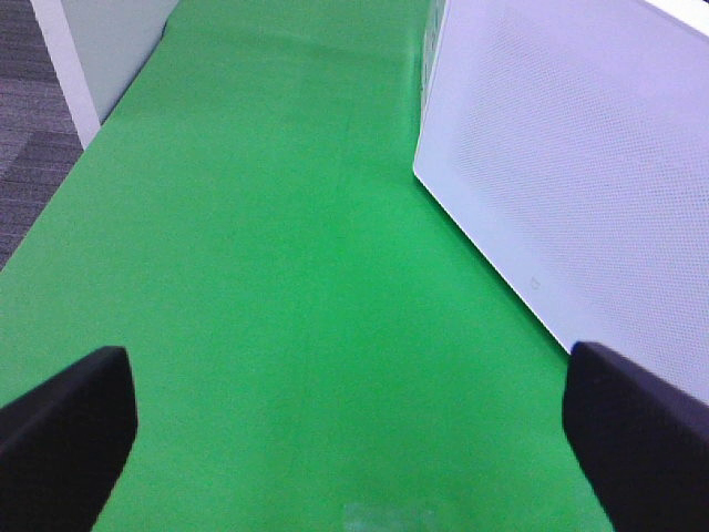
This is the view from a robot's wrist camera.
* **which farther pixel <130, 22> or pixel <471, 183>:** pixel <130, 22>
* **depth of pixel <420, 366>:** 41.2 centimeters
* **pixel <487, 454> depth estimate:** 37.1 centimeters
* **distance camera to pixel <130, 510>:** 34.1 centimeters
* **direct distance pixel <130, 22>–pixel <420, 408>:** 53.1 centimeters
